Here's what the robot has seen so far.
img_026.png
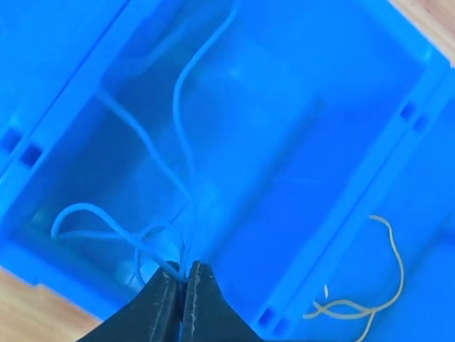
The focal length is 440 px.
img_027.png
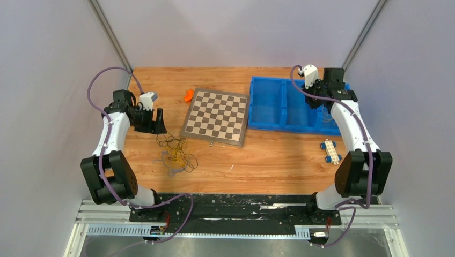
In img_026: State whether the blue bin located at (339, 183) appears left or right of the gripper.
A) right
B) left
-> A) right
